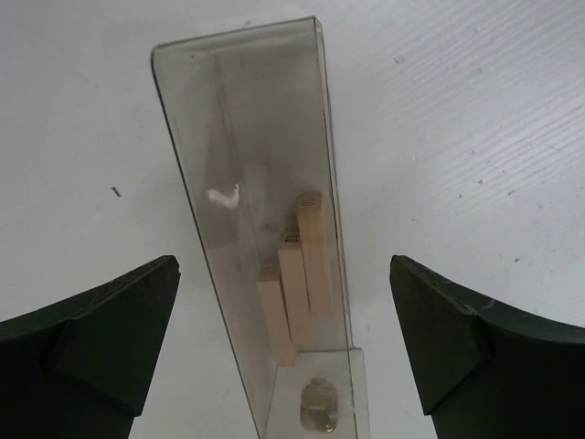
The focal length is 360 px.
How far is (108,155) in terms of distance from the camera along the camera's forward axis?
0.221 m

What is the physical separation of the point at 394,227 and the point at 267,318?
104mm

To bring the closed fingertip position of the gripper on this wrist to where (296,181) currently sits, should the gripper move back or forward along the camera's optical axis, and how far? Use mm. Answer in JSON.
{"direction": "forward", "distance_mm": 69}

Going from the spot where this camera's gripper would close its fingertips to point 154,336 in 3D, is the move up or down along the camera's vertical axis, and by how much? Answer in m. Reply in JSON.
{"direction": "down", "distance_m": 0.024}

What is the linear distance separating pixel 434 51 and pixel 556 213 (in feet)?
0.401

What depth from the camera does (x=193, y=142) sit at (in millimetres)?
212

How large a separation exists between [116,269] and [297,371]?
0.524ft

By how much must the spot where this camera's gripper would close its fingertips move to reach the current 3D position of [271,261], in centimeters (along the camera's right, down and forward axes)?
(-1.1, 0.9, 9.4)

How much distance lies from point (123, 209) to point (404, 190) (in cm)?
18.2

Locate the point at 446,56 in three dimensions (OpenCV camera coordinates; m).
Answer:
(0.077, -0.085, 0.180)

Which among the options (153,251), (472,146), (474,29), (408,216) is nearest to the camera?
(474,29)

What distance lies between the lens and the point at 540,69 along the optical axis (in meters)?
0.178

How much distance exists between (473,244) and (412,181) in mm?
60

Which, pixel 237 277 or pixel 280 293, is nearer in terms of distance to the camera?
pixel 280 293

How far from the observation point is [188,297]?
0.878ft

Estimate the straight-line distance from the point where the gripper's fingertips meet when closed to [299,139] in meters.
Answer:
0.087

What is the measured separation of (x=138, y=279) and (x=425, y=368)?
3.77 inches

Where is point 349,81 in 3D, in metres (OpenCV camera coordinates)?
(0.029, -0.076, 0.189)

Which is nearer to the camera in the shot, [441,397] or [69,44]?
[441,397]

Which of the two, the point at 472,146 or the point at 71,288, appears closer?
the point at 472,146

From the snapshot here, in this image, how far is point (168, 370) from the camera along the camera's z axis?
307mm

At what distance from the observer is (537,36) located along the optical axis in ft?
0.565

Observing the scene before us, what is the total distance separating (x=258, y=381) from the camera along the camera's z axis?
11.86 inches

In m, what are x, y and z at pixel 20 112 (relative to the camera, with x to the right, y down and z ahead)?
(-0.165, -0.068, 0.213)

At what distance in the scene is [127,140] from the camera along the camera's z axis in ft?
0.706

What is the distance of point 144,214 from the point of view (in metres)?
0.238

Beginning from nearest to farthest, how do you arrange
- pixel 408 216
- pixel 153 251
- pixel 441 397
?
1. pixel 441 397
2. pixel 408 216
3. pixel 153 251
